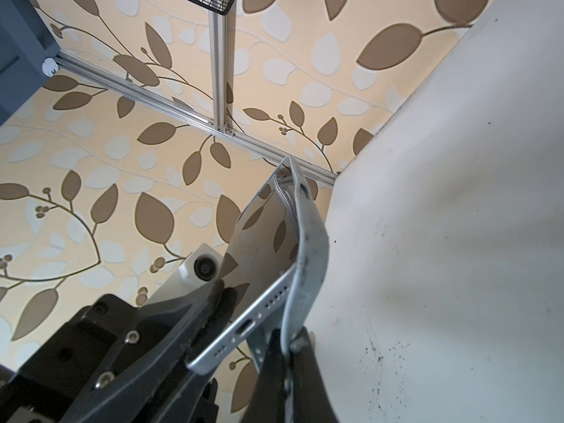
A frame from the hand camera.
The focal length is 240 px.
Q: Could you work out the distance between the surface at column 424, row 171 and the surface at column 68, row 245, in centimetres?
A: 81.4 cm
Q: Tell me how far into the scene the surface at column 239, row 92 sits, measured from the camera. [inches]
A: 25.8 in
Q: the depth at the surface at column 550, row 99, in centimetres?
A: 19.6 cm
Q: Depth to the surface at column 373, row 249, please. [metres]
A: 0.398 m
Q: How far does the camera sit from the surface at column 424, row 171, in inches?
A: 13.2 in
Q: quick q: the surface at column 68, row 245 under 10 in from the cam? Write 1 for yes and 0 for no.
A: 0
